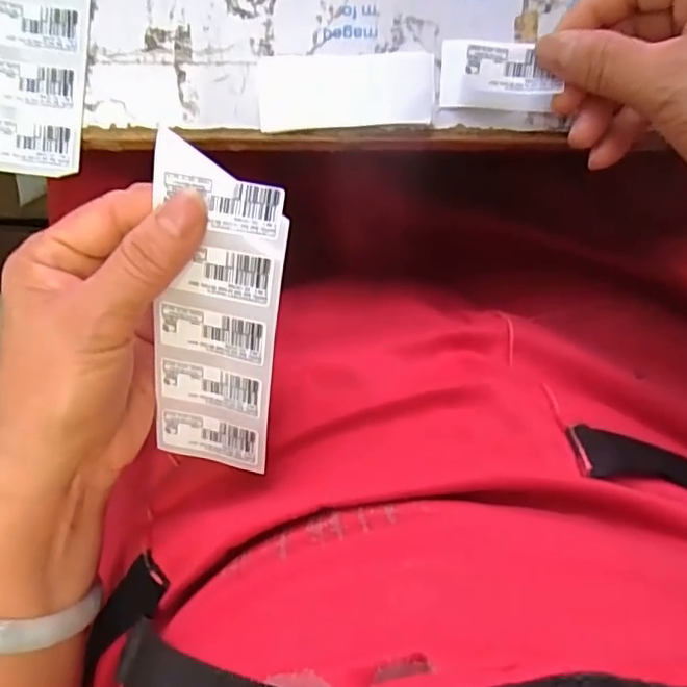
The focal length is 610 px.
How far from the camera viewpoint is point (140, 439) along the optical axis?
0.254 metres

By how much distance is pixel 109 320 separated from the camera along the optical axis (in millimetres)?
210

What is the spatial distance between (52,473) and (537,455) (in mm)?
186

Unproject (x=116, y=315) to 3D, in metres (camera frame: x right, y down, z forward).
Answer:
(-0.079, -0.010, 0.211)

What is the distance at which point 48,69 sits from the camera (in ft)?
0.907

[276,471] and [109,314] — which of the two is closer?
[109,314]

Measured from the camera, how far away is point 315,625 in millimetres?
210

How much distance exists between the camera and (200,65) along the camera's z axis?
281 millimetres

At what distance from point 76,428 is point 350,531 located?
0.110 meters

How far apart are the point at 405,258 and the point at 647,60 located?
203 mm

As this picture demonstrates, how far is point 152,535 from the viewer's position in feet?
0.945

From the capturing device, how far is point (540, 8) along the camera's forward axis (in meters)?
0.283

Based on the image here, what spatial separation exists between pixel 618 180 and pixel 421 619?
294mm

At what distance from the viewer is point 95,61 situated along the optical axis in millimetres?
278

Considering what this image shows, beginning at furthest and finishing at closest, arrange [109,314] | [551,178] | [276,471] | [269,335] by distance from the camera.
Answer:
[551,178] → [276,471] → [269,335] → [109,314]

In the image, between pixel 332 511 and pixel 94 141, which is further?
pixel 94 141

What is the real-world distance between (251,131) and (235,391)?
12.5cm

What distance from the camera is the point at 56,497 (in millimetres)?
229

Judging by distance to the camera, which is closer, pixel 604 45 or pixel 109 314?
pixel 109 314

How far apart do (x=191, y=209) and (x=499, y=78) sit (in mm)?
153

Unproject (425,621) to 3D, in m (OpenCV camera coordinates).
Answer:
(0.026, 0.090, 0.196)

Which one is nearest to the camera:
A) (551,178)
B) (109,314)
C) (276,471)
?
(109,314)

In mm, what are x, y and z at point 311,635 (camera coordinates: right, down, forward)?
(-11, 99, 207)
